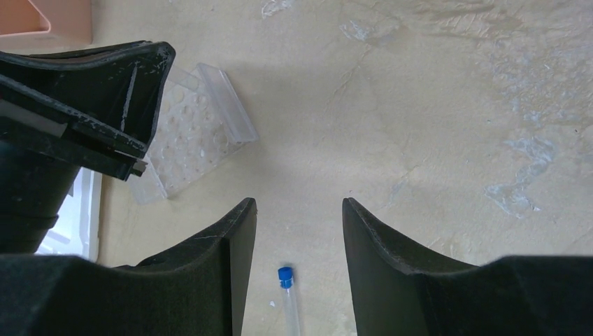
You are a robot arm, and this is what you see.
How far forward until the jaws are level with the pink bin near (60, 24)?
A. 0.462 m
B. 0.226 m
B

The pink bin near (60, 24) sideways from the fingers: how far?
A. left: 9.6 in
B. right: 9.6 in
A

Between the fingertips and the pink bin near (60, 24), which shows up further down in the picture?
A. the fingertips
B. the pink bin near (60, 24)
A

